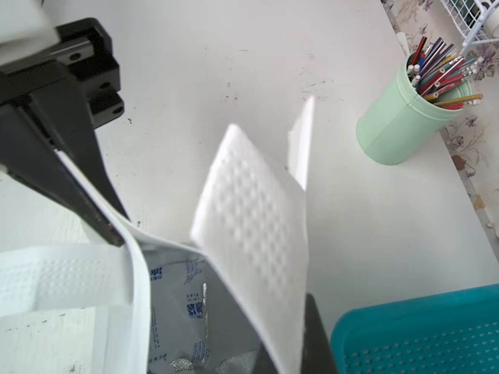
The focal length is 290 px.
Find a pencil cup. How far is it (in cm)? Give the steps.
Position in the image: (401, 118)
Opposite edges: (374, 102), (424, 141)
Span in the image = √((424 − 374)² + (141 − 102)²) = 63 px
Physical span ≈ 9.2 cm
Depth = focal length × physical span / span in the image = 290 × 9.2 / 63 = 42.3 cm
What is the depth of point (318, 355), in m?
0.067
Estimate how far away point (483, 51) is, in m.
0.534
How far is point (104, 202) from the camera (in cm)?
14.1
